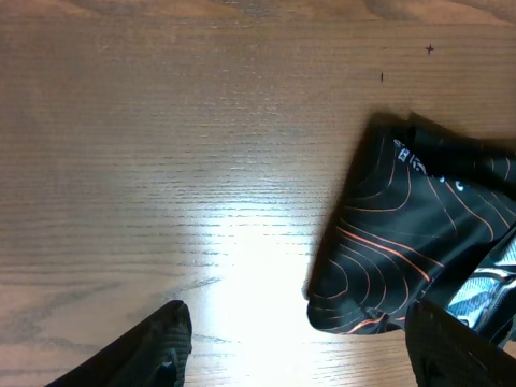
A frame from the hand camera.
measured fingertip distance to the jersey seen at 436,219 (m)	0.194
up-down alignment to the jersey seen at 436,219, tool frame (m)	0.059 down
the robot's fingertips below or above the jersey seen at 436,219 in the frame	below
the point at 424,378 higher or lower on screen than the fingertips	lower
